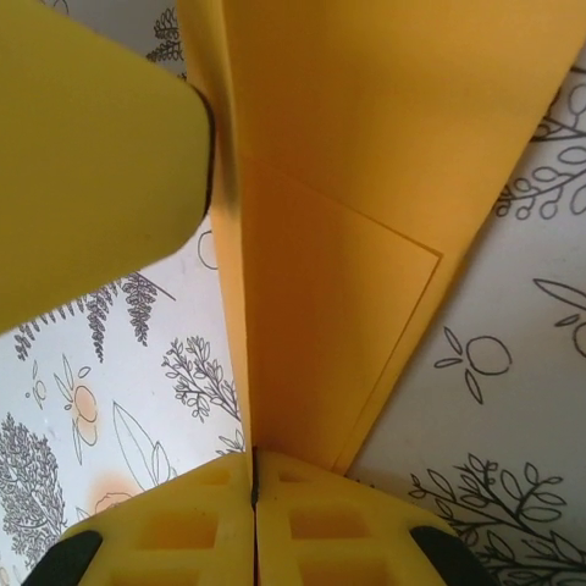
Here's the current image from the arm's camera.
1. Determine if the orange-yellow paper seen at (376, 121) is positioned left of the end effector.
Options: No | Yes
No
